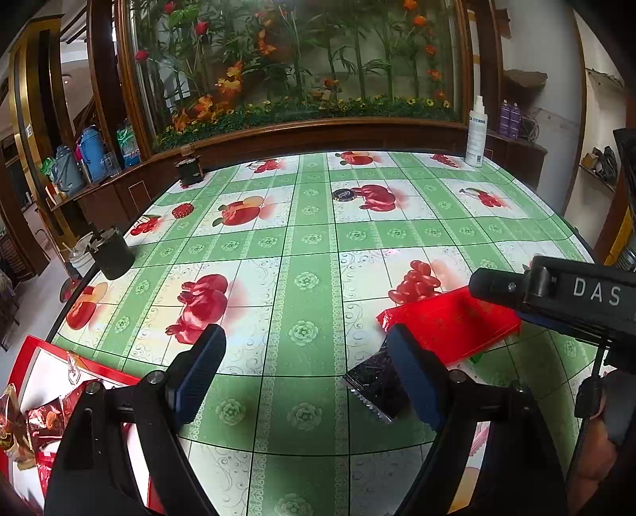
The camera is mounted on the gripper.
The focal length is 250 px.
Q1. Of the spot at pixel <507, 322> and the spot at pixel <505, 158>, which has the smaller depth?
A1. The spot at pixel <507, 322>.

Q2. Looking at this photo, what's the depth of the spot at pixel <230, 343>? A rough figure will do.
A2. ~7 inches.

Q3. What's the range from the camera to the spot at pixel <216, 285>? A rough figure will do.
A3. ~10 inches.

